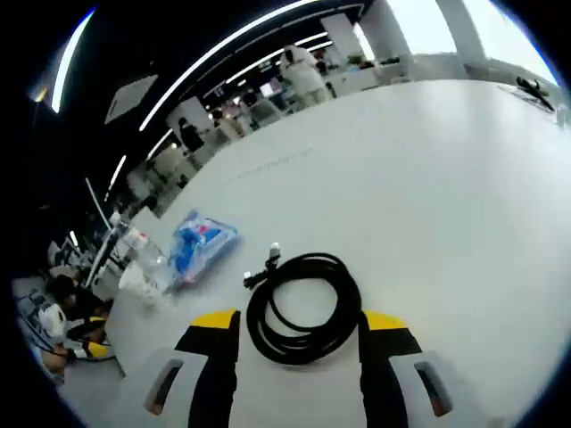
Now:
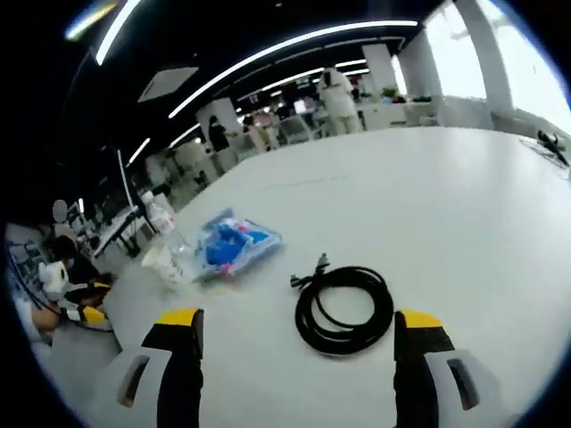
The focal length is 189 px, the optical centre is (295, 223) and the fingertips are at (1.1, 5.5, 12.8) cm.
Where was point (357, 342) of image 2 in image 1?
[316, 348]
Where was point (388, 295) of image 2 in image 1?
[351, 281]
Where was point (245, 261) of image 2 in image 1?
[202, 265]
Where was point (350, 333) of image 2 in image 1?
[308, 337]
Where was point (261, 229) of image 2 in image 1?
[219, 226]
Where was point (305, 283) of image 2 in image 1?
[257, 282]
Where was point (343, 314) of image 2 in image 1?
[301, 314]
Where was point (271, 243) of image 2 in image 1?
[227, 240]
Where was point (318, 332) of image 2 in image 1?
[274, 340]
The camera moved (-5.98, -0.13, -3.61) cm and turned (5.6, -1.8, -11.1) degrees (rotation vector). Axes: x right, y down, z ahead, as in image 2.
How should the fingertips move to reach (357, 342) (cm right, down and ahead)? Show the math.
In image 1: (316, 348)
Lens distortion: too large to triangulate
Depth ≈ 14.4 cm
Right of the camera ≈ 5.7 cm
Down from the camera ≈ 11.1 cm
Offset = (right, down, depth) - fingertips = (5.7, 11.1, 14.4) - (1.1, 5.5, 12.8) = (4.6, 5.6, 1.6) cm
Would the fingertips close on that exact spot? no
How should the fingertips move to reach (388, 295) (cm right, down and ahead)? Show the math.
In image 1: (351, 281)
Lens distortion: too large to triangulate
Depth ≈ 17.1 cm
Right of the camera ≈ 9.7 cm
Down from the camera ≈ 7.6 cm
Offset = (right, down, depth) - fingertips = (9.7, 7.6, 17.1) - (1.1, 5.5, 12.8) = (8.6, 2.1, 4.3) cm
Would the fingertips close on that exact spot? no
